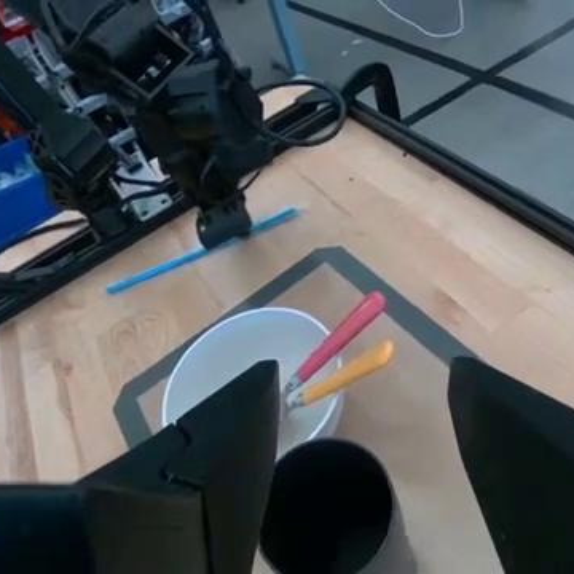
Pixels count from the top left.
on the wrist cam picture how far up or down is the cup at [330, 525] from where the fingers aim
Should be 20.7cm down.

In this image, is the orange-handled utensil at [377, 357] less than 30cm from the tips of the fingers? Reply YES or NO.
YES

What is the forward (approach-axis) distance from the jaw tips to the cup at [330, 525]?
Roughly 16.6cm.

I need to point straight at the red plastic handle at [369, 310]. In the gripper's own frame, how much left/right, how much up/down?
Shift 2.9cm right and 8.9cm down.

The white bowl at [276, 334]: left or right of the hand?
Hmm, left.

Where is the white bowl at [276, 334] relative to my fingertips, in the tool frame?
Move the gripper 4.3cm left, 14.0cm down and 31.7cm forward.

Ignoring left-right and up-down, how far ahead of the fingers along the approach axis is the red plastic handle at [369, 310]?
The red plastic handle at [369, 310] is 24.9cm ahead.

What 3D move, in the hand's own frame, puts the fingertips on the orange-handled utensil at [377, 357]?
Shift 3.0cm right, 10.4cm down and 20.4cm forward.

